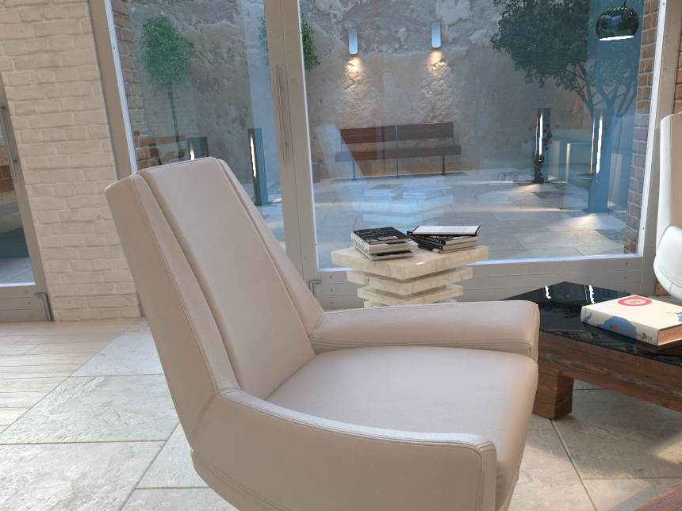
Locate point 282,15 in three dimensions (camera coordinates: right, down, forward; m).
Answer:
(-0.30, -1.21, 3.80)

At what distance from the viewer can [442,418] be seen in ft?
5.02

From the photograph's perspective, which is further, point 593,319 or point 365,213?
point 365,213

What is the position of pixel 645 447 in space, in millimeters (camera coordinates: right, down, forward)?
(997, 622, 2195)

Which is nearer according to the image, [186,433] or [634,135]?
[186,433]

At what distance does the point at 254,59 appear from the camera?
3911 mm

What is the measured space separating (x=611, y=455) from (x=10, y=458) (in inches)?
81.7

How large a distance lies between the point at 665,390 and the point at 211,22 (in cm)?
295

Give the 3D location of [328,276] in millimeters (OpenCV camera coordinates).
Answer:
(-72, 127, 4052)

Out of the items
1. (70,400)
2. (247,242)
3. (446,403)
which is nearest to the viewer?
(446,403)

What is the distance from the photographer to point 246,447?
143 cm

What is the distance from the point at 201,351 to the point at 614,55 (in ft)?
10.1

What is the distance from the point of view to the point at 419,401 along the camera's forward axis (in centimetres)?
162

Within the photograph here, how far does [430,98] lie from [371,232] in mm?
1104

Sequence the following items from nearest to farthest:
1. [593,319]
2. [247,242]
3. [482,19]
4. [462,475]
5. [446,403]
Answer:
1. [462,475]
2. [446,403]
3. [247,242]
4. [593,319]
5. [482,19]

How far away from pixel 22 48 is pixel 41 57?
11 cm

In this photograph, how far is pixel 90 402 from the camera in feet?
9.41

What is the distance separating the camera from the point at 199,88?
396 cm

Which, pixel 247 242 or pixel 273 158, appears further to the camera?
pixel 273 158

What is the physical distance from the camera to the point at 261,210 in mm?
4068

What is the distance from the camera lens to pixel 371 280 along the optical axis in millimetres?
3038

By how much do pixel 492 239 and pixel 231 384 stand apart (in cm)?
267

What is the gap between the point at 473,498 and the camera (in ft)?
3.90
